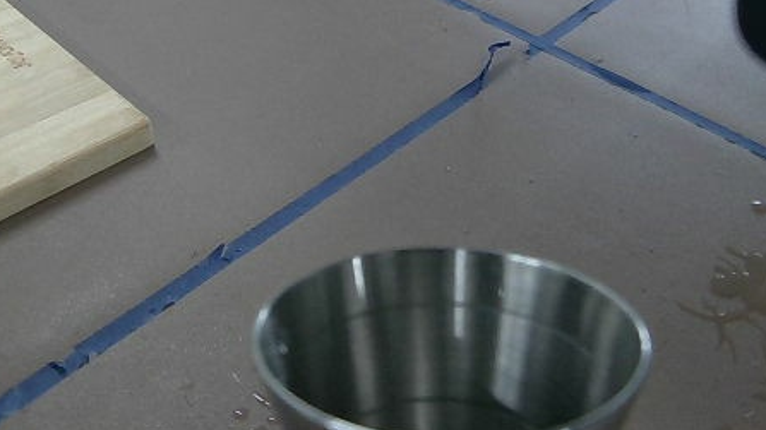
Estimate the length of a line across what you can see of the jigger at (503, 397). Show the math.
Actual size ≈ 6.5 cm
Edge pixels: (273, 397), (634, 397)
Size in the image = 634 − 273 = 361 px
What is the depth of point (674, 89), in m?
0.485
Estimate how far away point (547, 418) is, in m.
0.166
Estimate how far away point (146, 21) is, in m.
0.514
